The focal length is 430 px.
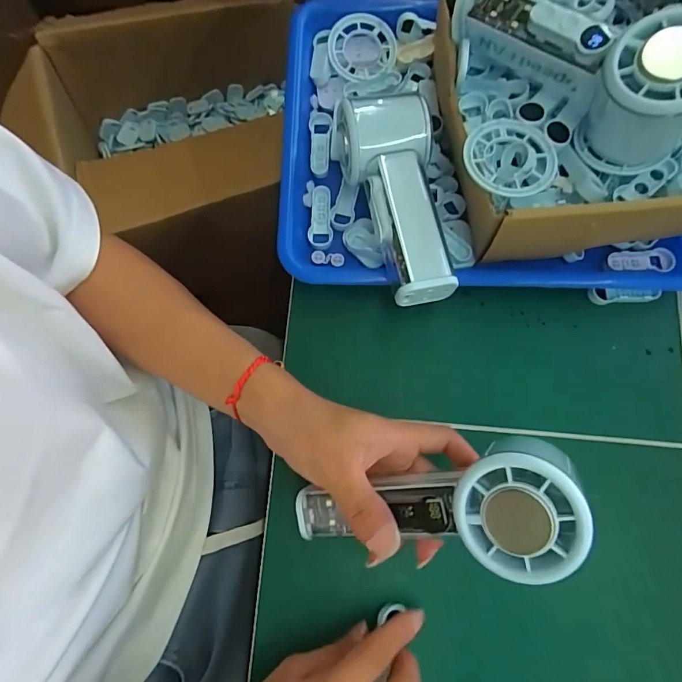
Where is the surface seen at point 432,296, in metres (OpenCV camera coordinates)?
(0.062, -0.030, 0.293)

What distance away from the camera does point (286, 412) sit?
0.824 ft

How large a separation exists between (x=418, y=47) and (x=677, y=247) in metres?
0.26

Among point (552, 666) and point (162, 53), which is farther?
point (162, 53)

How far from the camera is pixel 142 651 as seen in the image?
329mm

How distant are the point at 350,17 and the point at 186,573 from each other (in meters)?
0.47

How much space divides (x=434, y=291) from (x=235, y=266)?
43.8 cm

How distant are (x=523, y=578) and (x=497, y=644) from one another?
179mm

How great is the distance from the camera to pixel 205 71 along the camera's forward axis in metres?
0.75

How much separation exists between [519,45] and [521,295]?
163mm

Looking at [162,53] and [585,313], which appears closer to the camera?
[585,313]

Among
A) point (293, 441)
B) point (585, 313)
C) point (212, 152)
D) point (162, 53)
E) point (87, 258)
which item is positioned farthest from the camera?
point (162, 53)

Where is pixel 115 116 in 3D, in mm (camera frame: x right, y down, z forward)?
(-395, -393, 752)

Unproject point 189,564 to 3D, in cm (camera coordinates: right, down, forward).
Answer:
(-12.1, 17.8, 34.2)

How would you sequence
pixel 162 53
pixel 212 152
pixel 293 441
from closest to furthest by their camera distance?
pixel 293 441 → pixel 212 152 → pixel 162 53

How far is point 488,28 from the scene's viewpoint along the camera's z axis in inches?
10.48

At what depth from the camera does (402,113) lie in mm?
301

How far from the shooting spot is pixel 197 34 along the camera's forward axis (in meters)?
0.69

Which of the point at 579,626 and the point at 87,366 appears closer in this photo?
the point at 87,366

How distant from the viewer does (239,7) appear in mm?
663

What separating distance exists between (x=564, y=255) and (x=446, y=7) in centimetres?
19.4

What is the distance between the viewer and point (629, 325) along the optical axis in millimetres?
322

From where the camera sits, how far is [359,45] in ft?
1.20
